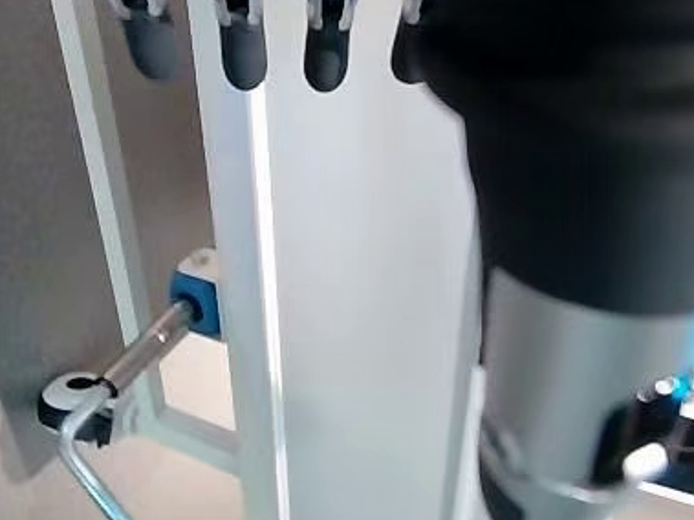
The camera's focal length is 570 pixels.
**Is point x=32, y=422 more in the foreground than point x=676, y=70?
(1) No (2) Yes**
(1)

**For point x=453, y=143 and point x=636, y=255, which is farther from the camera?
(1) point x=636, y=255 (2) point x=453, y=143**
(2)

**Farther one, point x=319, y=70 or point x=74, y=240?
(1) point x=74, y=240 (2) point x=319, y=70**
(1)

**Say the depth of point x=542, y=200.
(1) 3.0 cm (2) 14.4 cm (3) 6.6 cm (4) 1.4 cm**
(3)

